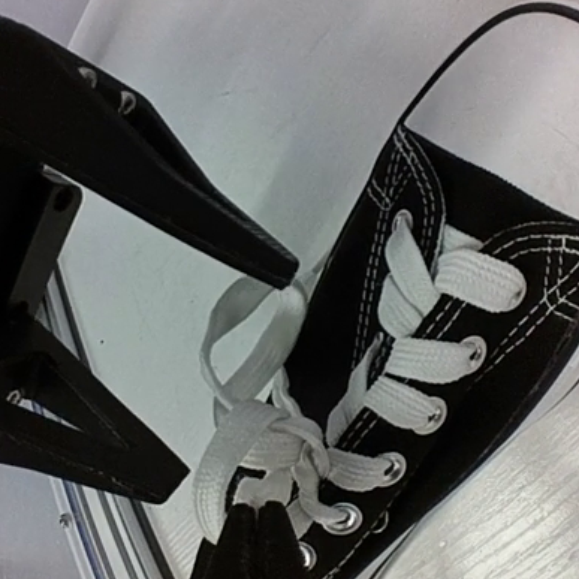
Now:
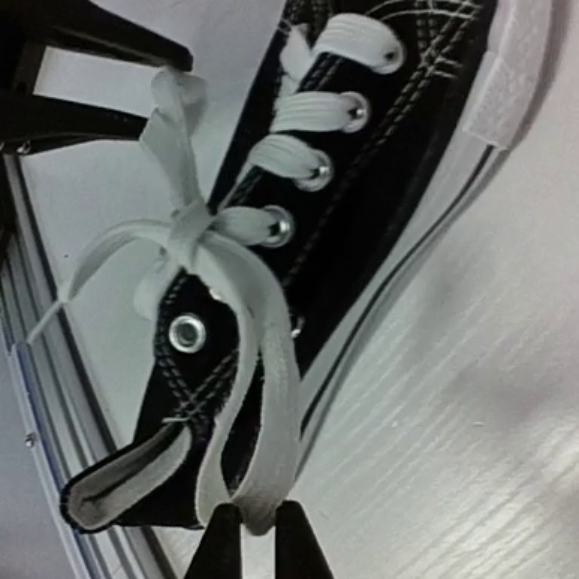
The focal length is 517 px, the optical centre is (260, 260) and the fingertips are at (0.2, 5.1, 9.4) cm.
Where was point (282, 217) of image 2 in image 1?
[396, 460]
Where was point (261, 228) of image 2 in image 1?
[371, 470]
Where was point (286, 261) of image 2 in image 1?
[394, 489]
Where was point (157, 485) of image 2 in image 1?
out of view
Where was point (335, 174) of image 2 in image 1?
[447, 413]
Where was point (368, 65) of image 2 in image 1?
[492, 311]
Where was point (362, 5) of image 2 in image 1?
[486, 223]
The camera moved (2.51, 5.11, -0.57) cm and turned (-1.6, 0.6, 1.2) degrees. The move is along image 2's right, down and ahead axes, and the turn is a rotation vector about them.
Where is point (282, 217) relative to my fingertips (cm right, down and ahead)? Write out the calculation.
In image 1: (396, 460)
Lens distortion: significant, but it mostly cancels in the depth
With the camera's turn undone = (396, 460) rotated by (1.6, -0.6, -1.2) degrees = (393, 440)
Shift in y = 440 - 217 = 223 px
Pixels from centre = 440 - 260 = 180 px
Depth = (focal length · move down - pixels from centre · move ahead) / shift = (517 · 5.11 - 180 · (-0.57)) / 223 = (2641.87 - (-102.6)) / 223 = 2744.47 / 223 = 12.3 cm
Right of the camera = (x - centre x) · depth / focal length = (282 - 260) · 12.3 / 517 = 0.5 cm
Down from the camera = (y - centre y) · depth / focal length = (217 - 260) · 12.3 / 517 = -1.0 cm
Offset = (right, down, depth) - fingertips = (0.5, -1.0, 12.3) - (0.2, 5.1, 9.4) = (0.3, -6.1, 2.9) cm
Is that point where the fingertips would close? no
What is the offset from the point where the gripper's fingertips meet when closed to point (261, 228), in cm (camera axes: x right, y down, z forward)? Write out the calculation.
In image 1: (371, 470)
Lens distortion: significant, but it mostly cancels in the depth
With the camera's turn undone = (371, 470) rotated by (1.6, -0.6, -1.2) degrees = (368, 451)
Shift in y = 451 - 228 = 223 px
Pixels from centre = 451 - 260 = 191 px
Depth = (focal length · move down - pixels from centre · move ahead) / shift = (517 · 5.11 - 191 · (-0.57)) / 223 = (2641.87 - (-108.87)) / 223 = 2750.74 / 223 = 12.3 cm
Right of the camera = (x - centre x) · depth / focal length = (261 - 260) · 12.3 / 517 = 0.0 cm
Down from the camera = (y - centre y) · depth / focal length = (228 - 260) · 12.3 / 517 = -0.8 cm
Offset = (right, down, depth) - fingertips = (0.0, -0.8, 12.3) - (0.2, 5.1, 9.4) = (-0.2, -5.9, 2.9) cm
Is that point where the fingertips would close? no
